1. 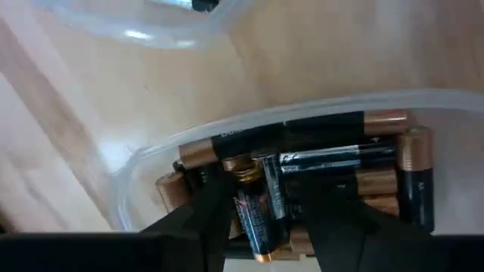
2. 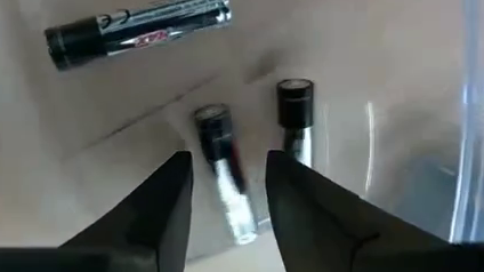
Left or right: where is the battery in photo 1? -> right
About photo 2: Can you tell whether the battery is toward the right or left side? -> left
